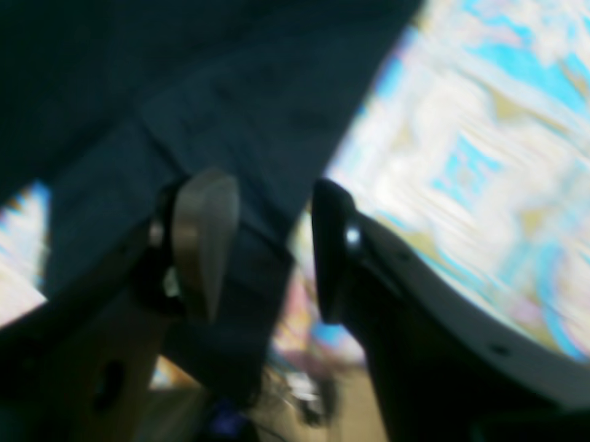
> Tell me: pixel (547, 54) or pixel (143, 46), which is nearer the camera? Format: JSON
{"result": "pixel (547, 54)"}
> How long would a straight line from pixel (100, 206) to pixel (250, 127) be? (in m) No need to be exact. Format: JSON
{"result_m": 0.10}
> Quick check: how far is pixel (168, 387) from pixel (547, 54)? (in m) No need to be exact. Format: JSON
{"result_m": 0.27}
